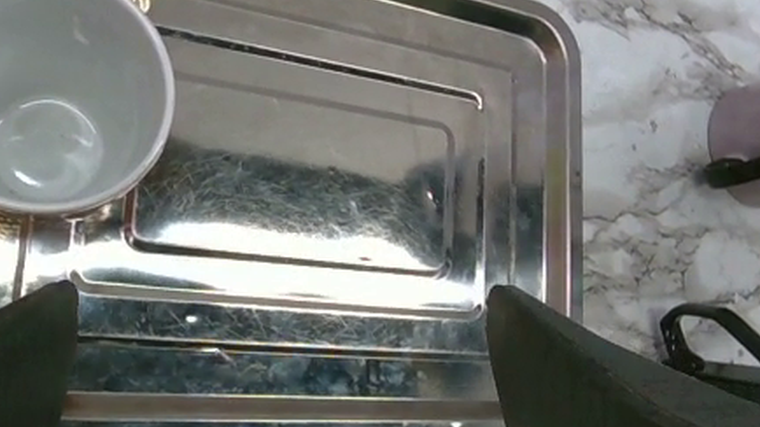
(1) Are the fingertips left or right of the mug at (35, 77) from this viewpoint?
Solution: Right
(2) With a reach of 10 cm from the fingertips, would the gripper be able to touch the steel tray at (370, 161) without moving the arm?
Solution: No
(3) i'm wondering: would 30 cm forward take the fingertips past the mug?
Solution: Yes
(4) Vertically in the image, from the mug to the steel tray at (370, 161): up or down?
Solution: Down
